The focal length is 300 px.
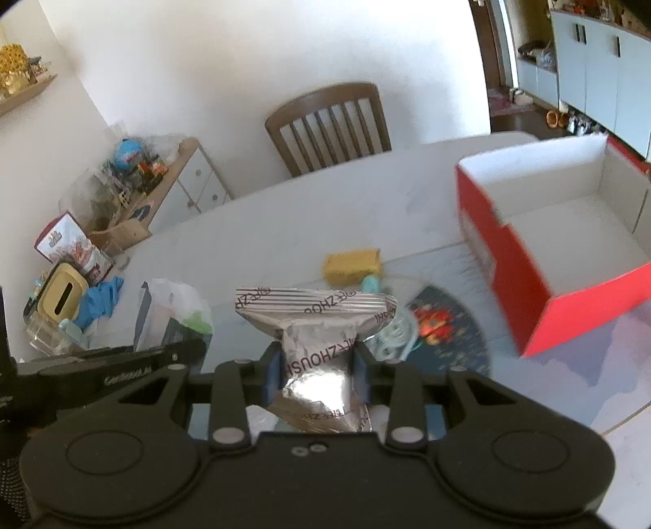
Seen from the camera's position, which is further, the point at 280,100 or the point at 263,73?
the point at 280,100

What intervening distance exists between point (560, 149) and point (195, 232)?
71.7 centimetres

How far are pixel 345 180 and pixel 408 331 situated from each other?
36.3 centimetres

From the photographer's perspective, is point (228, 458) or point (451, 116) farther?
point (451, 116)

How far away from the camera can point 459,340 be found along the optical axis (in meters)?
0.295

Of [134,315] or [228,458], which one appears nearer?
[228,458]

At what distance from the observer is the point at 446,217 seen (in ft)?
1.367

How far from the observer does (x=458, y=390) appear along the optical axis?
7.4cm

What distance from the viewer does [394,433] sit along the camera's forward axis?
0.191ft

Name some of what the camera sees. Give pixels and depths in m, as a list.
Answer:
- crinkled silver foil packet (313, 322): 0.141 m
- yellow sponge (352, 266): 0.376 m
- red box (513, 260): 0.235 m
- dark round mat (452, 338): 0.301 m

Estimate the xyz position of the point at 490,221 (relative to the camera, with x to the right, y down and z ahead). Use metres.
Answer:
(0.174, -0.056, 0.269)

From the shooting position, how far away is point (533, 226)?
0.342m

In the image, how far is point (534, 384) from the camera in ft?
0.757

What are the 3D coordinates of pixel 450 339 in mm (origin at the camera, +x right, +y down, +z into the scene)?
(142, 68, 300)

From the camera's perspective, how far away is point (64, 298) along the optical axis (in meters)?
0.581

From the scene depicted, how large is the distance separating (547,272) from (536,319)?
138 mm

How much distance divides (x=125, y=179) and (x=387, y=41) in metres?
1.173

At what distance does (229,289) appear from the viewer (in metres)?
0.481
